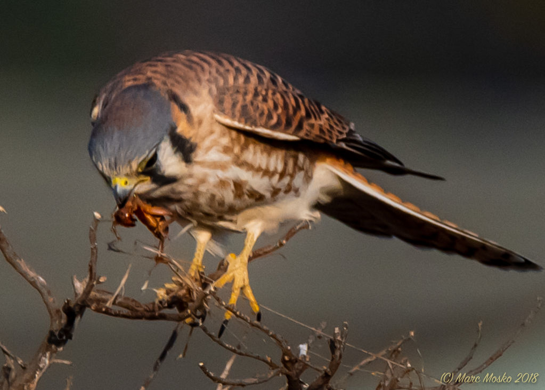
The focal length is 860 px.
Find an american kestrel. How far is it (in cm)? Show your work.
Position in the image: (252, 162)
Endpoints: (92, 110), (540, 267)
Size in pixels = sqrt((540 - 92)^2 + (267 - 110)^2) = 475 px
Physical size ≈ 23.0 cm
Distance = focal length * physical size / size in pixels = 860 * 23.0 / 475 = 41.6 cm
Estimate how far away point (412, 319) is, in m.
0.446
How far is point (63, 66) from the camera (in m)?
0.437
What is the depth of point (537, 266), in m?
0.451
